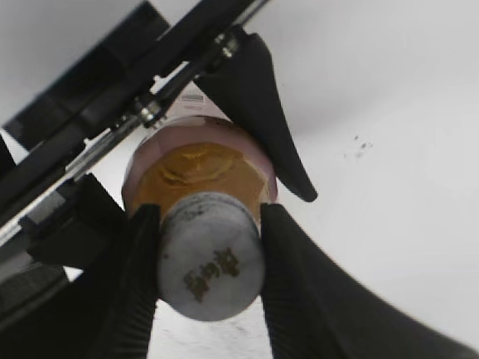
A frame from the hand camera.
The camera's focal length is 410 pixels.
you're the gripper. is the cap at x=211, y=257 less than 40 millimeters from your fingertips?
yes

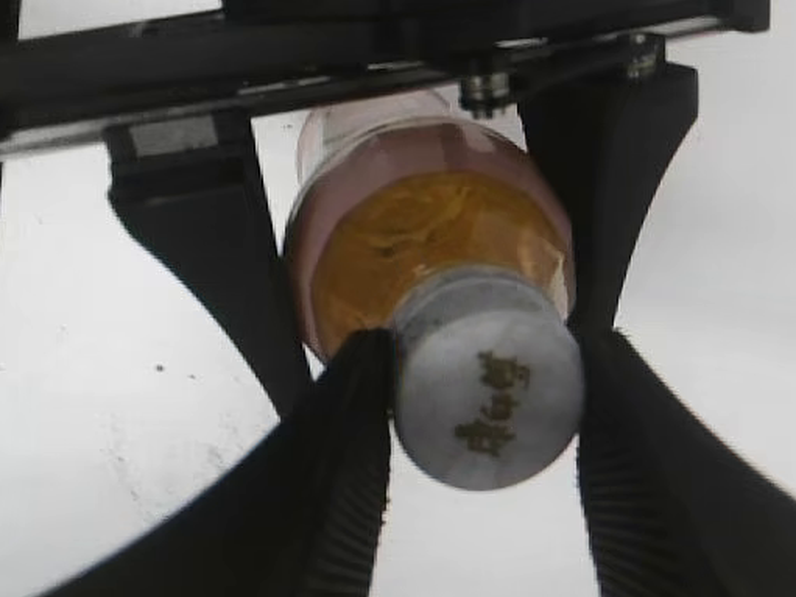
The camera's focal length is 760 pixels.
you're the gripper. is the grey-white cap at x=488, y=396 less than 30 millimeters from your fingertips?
yes

